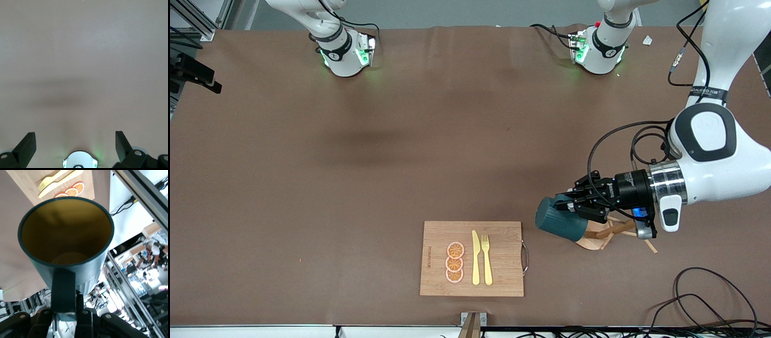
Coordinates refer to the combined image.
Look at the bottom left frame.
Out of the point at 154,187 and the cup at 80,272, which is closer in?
The cup at 80,272.
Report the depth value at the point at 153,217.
38.3 cm.
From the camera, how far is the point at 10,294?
118.8 cm.
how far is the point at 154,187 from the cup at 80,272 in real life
38.1 cm.
